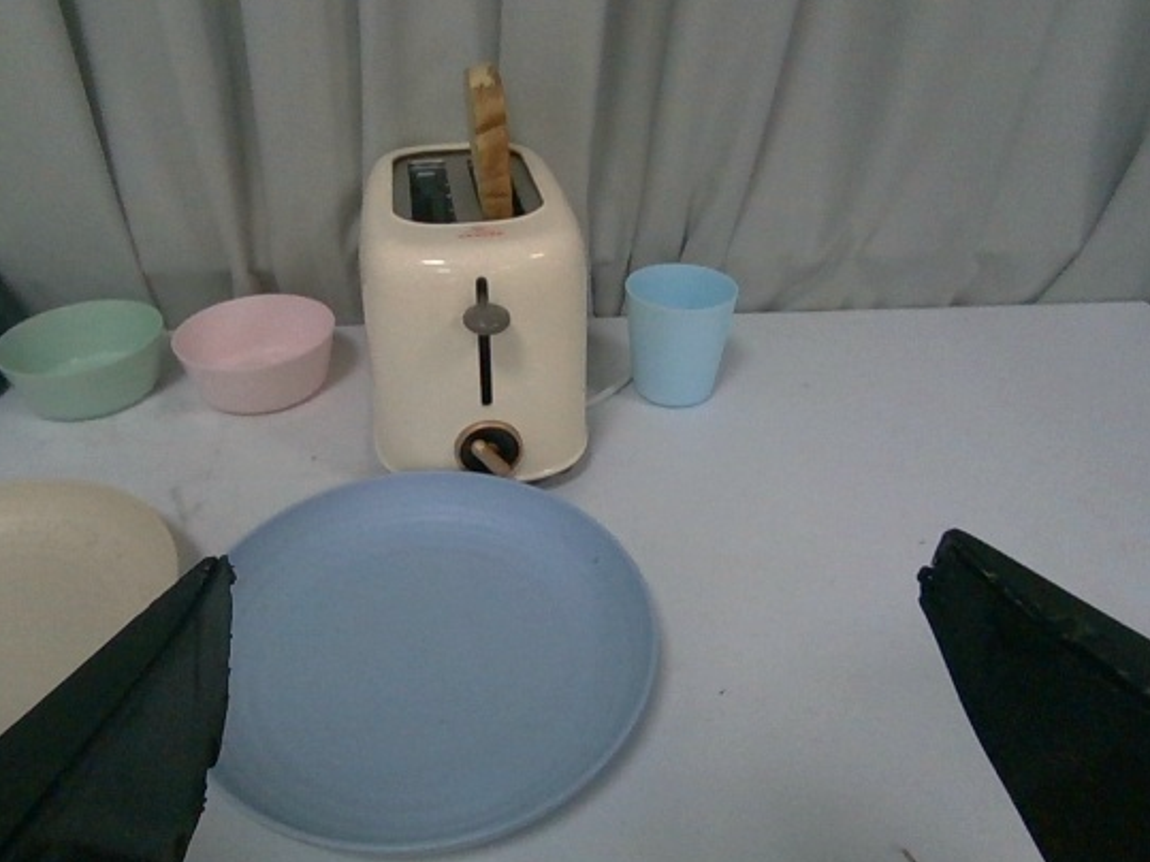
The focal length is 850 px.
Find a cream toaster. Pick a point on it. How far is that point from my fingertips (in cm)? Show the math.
Where the fingertips would meet: pixel (543, 561), depth ≈ 10.0 cm
Cream toaster: pixel (472, 297), depth ≈ 45.0 cm
Forward = object depth - fingertip depth = 45.0 - 10.0 = 35.0 cm
Right of the fingertips ≈ -1.0 cm
Down from the fingertips ≈ -6.1 cm
Straight-line distance = √(forward² + right² + down²) = √(35.0² + (-1.0)² + (-6.1)²) = 35.5 cm
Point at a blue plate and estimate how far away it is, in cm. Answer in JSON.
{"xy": [444, 643], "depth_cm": 42.4}
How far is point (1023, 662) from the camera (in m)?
0.083
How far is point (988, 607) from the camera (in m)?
0.089
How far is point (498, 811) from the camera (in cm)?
34.2
